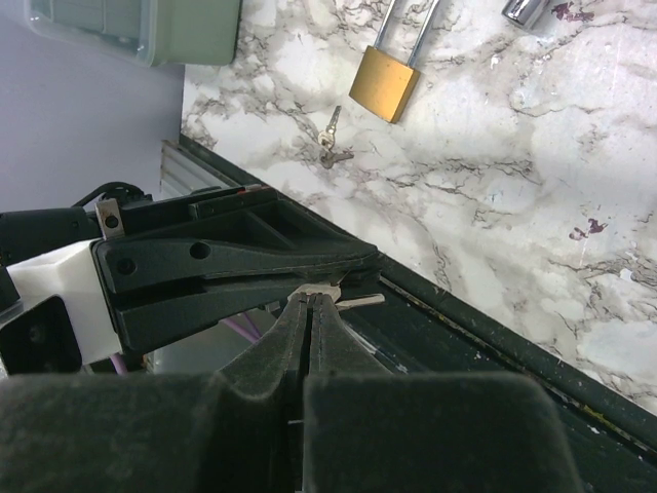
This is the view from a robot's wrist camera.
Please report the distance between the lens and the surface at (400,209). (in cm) about 36 cm
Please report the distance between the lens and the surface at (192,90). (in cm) about 60 cm
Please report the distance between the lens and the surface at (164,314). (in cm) about 19 cm
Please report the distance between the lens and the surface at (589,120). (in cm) about 25 cm
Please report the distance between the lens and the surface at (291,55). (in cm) about 43 cm
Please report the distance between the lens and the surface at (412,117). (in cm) about 34 cm
